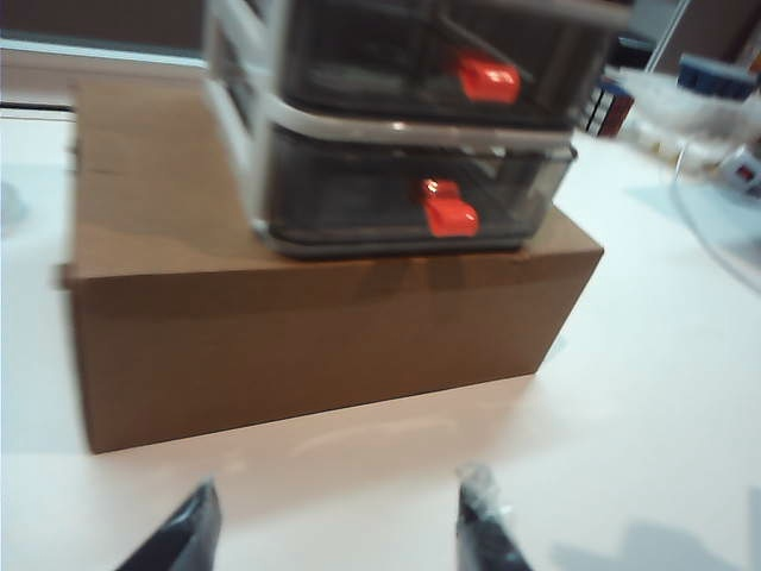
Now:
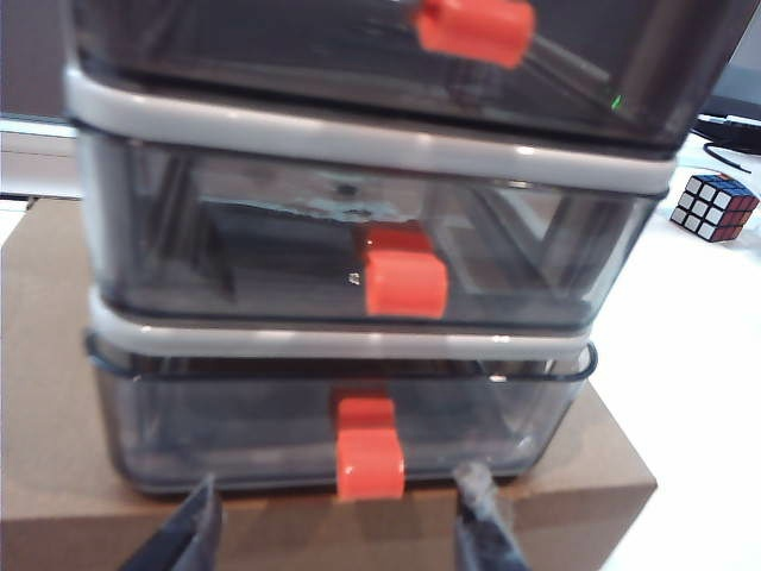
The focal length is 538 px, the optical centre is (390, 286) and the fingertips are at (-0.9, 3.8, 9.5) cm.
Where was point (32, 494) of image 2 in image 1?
[217, 258]
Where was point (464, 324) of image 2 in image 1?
[503, 123]
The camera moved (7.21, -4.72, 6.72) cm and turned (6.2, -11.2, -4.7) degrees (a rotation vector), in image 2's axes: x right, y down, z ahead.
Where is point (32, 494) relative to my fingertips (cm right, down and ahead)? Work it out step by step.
In image 1: (217, 258)
Lens distortion: small
With the camera's turn undone = (217, 258) rotated by (-6.2, 11.2, 4.7) degrees = (328, 307)
Shift in x = 328 - 32 = 296 px
Pixels from centre = 328 - 390 = -62 px
Depth = (focal length × move right - pixels from centre × move ahead) / shift = (538 × 7.21 - (-62) × 6.72) / 296 = (3878.98 - (-416.64)) / 296 = 4295.62 / 296 = 14.5 cm
Right of the camera = (x - centre x) × depth / focal length = (32 - 390) × 14.5 / 538 = -9.6 cm
Down from the camera = (y - centre y) × depth / focal length = (494 - 286) × 14.5 / 538 = 5.6 cm
From the fingertips = (right, down, depth) - fingertips = (-9.6, 5.6, 14.5) - (-0.9, 3.8, 9.5) = (-8.7, 1.8, 5.0) cm
Between the fingers? no
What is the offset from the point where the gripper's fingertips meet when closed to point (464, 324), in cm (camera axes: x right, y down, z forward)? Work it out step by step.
In image 1: (503, 123)
Lens distortion: small
With the camera's turn undone = (503, 123) rotated by (-6.2, 11.2, 4.7) degrees = (626, 191)
Shift in x = 626 - 464 = 162 px
Pixels from centre = 626 - 390 = 236 px
Depth = (focal length × move right - pixels from centre × move ahead) / shift = (538 × 7.21 - 236 × 6.72) / 162 = (3878.98 - 1585.92) / 162 = 2293.06 / 162 = 14.2 cm
Right of the camera = (x - centre x) × depth / focal length = (464 - 390) × 14.2 / 538 = 2.0 cm
Down from the camera = (y - centre y) × depth / focal length = (324 - 286) × 14.2 / 538 = 1.0 cm
From the fingertips = (right, down, depth) - fingertips = (2.0, 1.0, 14.2) - (-0.9, 3.8, 9.5) = (2.9, -2.8, 4.7) cm
Between the fingers? no
